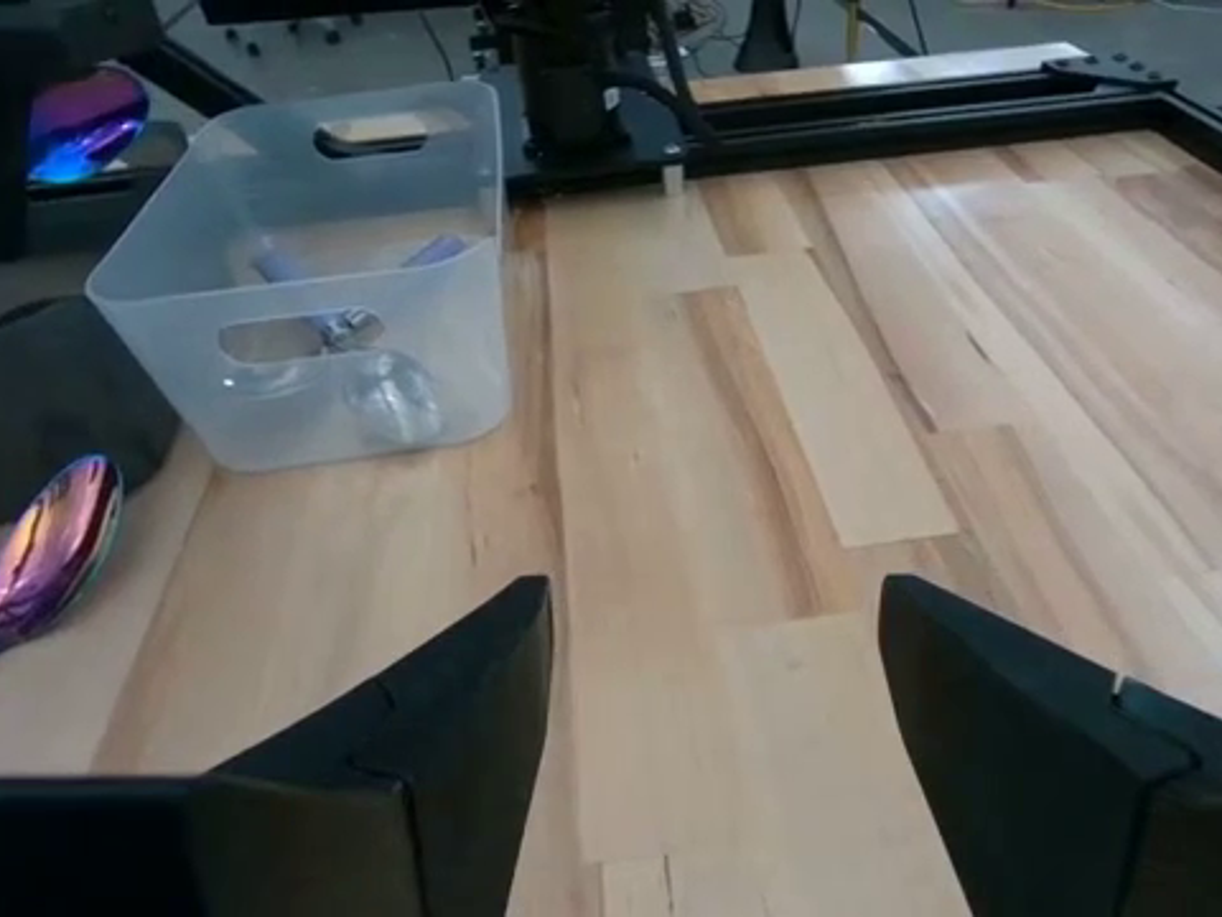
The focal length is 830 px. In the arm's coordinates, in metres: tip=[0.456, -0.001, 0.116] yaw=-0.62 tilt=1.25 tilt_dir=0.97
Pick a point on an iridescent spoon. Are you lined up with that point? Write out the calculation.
Iridescent spoon: at (49, 551)
Where the gripper would land if lowered straight down: below the picture
Error right in the picture ≈ -0.220 m
Error up in the picture ≈ 0.122 m
Picture right, in the arm's axes = (cos(yaw), sin(yaw)) = (cos(-0.62), sin(-0.62)) = (0.814, -0.581)
Picture up, in the arm's axes = (-sin(yaw), cos(yaw)) = (0.581, 0.814)
Move = error right · picture right + error up · picture up = -0.220 · (0.814, -0.581) + 0.122 · (0.581, 0.814) = (-0.108, 0.227) m
New position = tip + move = (0.456, -0.001) + (-0.108, 0.227) = (0.348, 0.226) m
Length of the move = √((-0.108)² + 0.227²) = 0.251 m
Lined up (within 0.02 m)? 0.251 ≥ 0.02, so no
